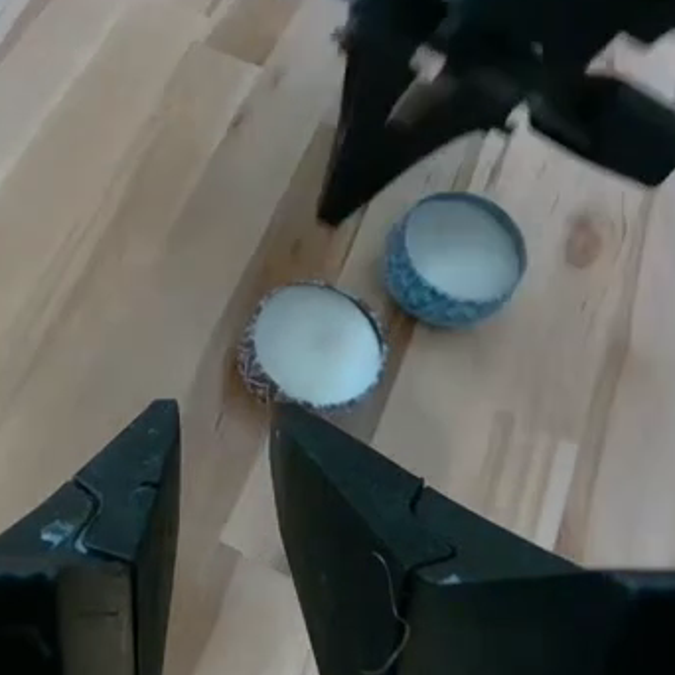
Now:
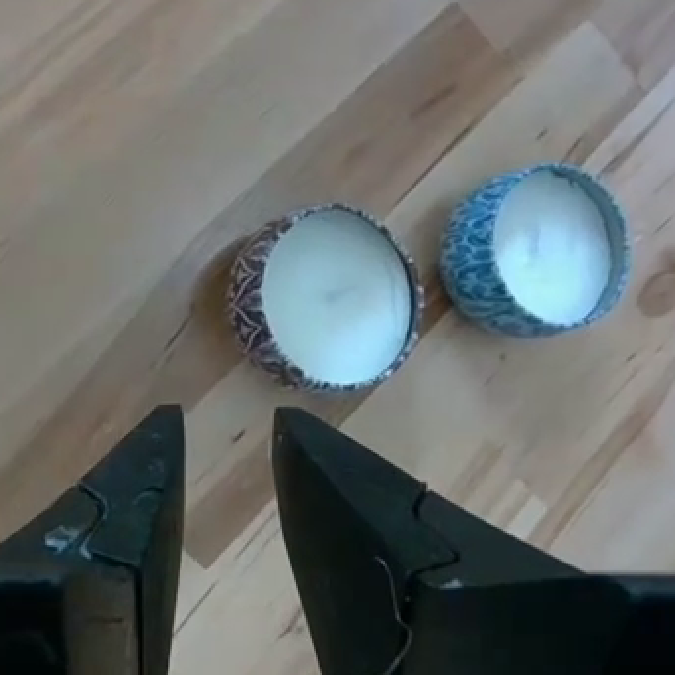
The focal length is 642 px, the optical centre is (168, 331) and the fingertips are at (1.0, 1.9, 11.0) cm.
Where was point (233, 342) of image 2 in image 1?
[258, 407]
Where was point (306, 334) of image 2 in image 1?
[306, 376]
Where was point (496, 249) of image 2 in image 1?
[417, 265]
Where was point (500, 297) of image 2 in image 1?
[437, 297]
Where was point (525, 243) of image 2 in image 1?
[439, 254]
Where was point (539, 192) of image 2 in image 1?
[435, 216]
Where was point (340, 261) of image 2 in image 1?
[311, 320]
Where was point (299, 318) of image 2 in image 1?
[296, 368]
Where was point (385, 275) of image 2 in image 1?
[346, 316]
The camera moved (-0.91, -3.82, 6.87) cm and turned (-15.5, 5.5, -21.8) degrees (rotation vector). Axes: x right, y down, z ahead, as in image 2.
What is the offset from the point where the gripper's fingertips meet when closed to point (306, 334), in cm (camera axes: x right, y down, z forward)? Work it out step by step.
Same point in image 1: (306, 376)
Lens distortion: small
Without the rotation = (306, 376) rotated by (15.5, -5.5, 21.8) degrees = (251, 242)
Shift in y = 242 - 334 = -92 px
Pixels from centre = 242 - 331 = -89 px
Depth = (focal length × move down - pixels from centre × move ahead) / shift = (642 × (-3.82) - (-89) × 6.87) / (-92) = (-2452.44 - (-611.43)) / (-92) = -1841.01 / (-92) = 20.0 cm
Right of the camera = (x - centre x) × depth / focal length = (306 - 168) × 20.0 / 642 = 4.3 cm
Down from the camera = (y - centre y) × depth / focal length = (334 - 331) × 20.0 / 642 = 0.1 cm
From the fingertips = (right, down, depth) - fingertips = (4.3, 0.1, 20.0) - (1.0, 1.9, 11.0) = (3.3, -1.8, 9.0) cm
Is that point where the fingertips would close? no
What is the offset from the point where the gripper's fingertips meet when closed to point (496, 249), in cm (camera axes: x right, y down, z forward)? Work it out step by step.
Same point in image 1: (417, 265)
Lens distortion: small
Without the rotation = (417, 265) rotated by (15.5, -5.5, 21.8) degrees = (399, 180)
Shift in x = 399 - 496 = -97 px
Pixels from centre = 399 - 168 = 231 px
Depth = (focal length × move right - pixels from centre × move ahead) / shift = (642 × (-0.91) - 231 × 6.87) / (-97) = (-584.22 - 1586.97) / (-97) = -2171.19 / (-97) = 22.4 cm
Right of the camera ≈ 11.6 cm
Down from the camera ≈ -2.9 cm
From the fingertips = (right, down, depth) - fingertips = (11.6, -2.9, 22.4) - (1.0, 1.9, 11.0) = (10.6, -4.8, 11.4) cm
Is that point where the fingertips would close? no
